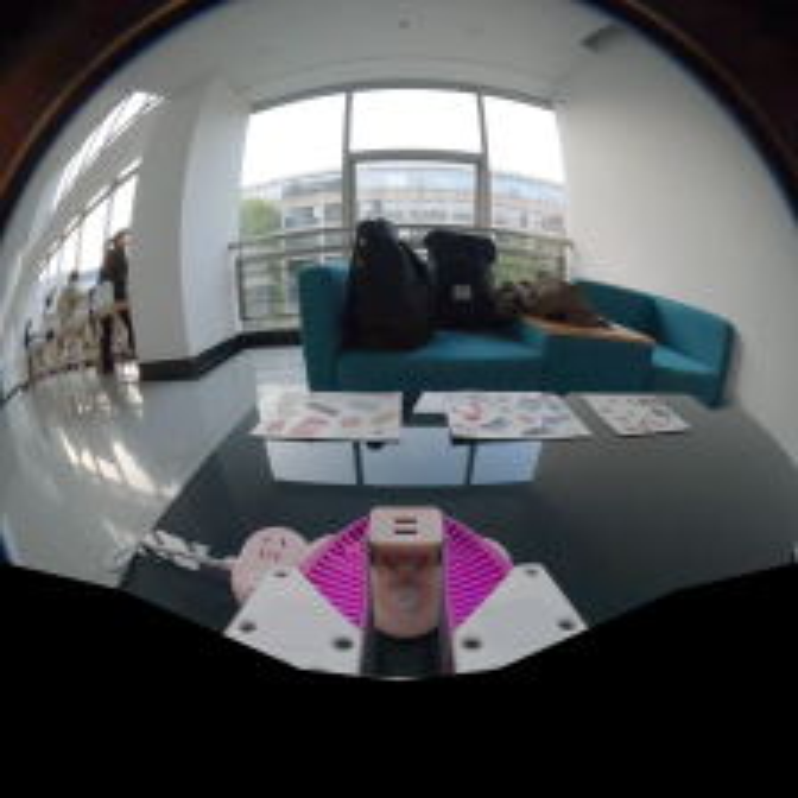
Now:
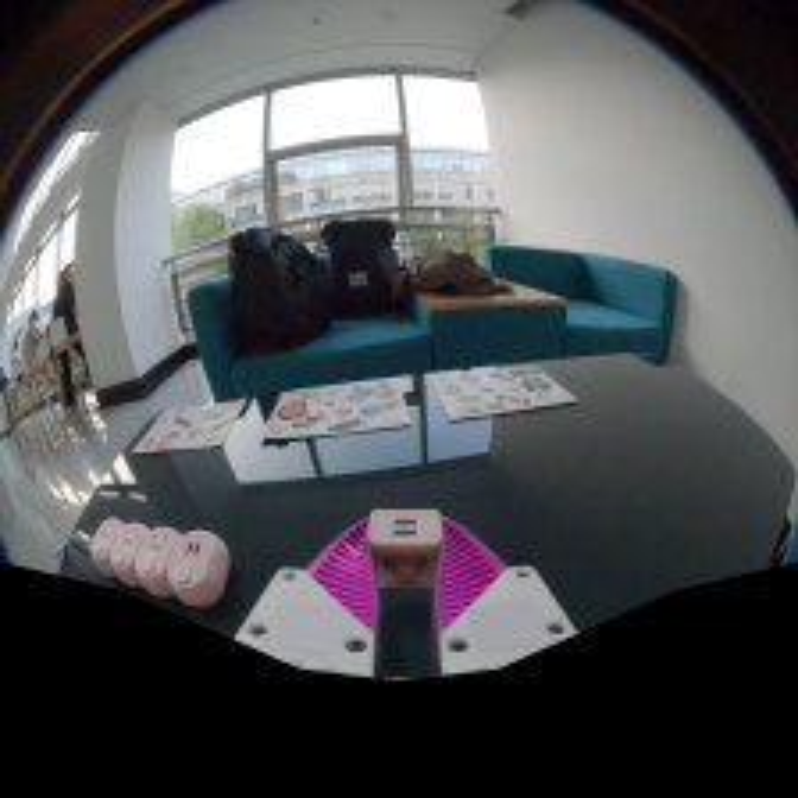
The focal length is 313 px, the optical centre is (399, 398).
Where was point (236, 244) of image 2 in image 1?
[368, 230]
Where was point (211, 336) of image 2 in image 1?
[321, 325]
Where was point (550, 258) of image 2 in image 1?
[626, 297]
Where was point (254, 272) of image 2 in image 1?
[381, 265]
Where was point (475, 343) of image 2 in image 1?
[581, 371]
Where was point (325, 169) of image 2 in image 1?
[405, 178]
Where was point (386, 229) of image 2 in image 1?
[487, 247]
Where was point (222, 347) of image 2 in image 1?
[330, 337]
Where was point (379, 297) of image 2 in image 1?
[482, 313]
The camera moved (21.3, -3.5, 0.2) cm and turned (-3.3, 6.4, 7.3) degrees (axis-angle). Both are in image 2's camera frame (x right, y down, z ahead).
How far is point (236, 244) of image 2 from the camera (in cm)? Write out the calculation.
Match in image 1: (368, 230)
Lens distortion: too large to triangulate
Depth ≈ 67.4 cm
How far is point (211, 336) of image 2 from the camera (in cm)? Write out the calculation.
Match in image 1: (321, 325)
Lens distortion: too large to triangulate
Depth ≈ 76.8 cm
